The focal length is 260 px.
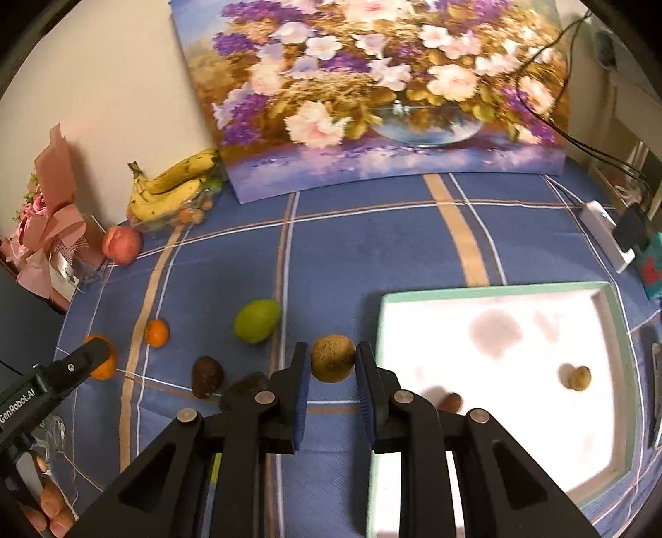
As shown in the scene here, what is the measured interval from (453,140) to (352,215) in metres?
0.191

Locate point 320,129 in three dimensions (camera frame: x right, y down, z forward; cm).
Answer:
(-1.2, -21.0, 29.8)

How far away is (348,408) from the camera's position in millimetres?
199

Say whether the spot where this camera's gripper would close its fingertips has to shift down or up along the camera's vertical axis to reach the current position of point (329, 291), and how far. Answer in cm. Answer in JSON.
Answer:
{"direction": "up", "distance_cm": 3.0}

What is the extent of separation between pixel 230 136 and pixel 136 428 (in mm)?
417

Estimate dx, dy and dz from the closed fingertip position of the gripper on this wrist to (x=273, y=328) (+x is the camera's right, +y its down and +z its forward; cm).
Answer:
(-5.7, 0.8, 11.6)

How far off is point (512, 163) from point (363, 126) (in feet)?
0.813

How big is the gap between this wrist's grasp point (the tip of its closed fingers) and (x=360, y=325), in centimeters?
11.0

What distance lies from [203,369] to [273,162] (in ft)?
0.948

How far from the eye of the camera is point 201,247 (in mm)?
347

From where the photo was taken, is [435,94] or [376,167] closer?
[435,94]

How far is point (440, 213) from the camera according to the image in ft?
0.933

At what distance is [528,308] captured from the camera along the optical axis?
0.200 m

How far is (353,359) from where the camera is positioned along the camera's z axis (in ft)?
0.413

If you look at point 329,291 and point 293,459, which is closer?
point 293,459

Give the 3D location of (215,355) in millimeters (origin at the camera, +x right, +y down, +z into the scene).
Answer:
(-125, 78, 249)

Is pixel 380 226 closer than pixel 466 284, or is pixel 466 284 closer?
pixel 466 284

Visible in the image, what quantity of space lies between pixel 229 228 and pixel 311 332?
0.218 meters

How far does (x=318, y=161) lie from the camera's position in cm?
33.2

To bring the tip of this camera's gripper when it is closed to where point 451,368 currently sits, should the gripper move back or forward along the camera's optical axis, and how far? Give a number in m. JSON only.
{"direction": "forward", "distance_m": 0.065}

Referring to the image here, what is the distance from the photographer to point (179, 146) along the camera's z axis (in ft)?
1.188

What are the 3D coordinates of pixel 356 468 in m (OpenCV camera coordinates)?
(0.022, 0.152, 0.169)

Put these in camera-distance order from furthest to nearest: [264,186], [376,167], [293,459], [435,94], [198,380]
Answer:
1. [264,186]
2. [376,167]
3. [435,94]
4. [198,380]
5. [293,459]

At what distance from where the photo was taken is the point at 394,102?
0.263 metres

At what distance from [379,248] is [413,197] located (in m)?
0.101

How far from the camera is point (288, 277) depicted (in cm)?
28.1

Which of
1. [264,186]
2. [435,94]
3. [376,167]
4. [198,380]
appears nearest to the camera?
[198,380]
